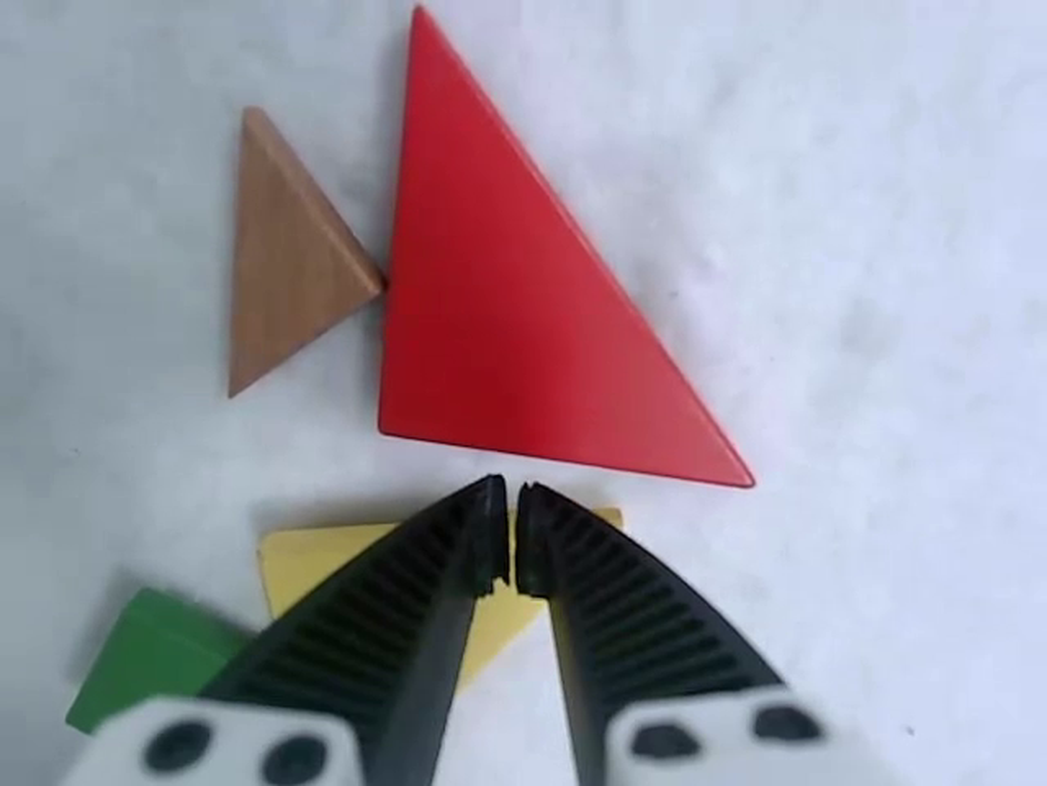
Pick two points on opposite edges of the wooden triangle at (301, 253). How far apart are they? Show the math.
Real size: about 2.1 cm
Endpoints: (234, 251), (371, 257)
Size in the image = sqrt((371 - 234)^2 + (257 - 251)^2) = 137 px
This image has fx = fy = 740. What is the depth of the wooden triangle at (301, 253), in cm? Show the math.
Distance from the camera = focal length * real size / size in the image = 740 * 2.1 / 137 = 11.3 cm
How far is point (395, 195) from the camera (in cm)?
11.9
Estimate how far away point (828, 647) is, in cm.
14.4
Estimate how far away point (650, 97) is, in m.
0.113
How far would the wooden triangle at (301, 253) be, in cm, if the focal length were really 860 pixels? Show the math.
Distance from the camera = focal length * real size / size in the image = 860 * 2.1 / 137 = 13.2 cm
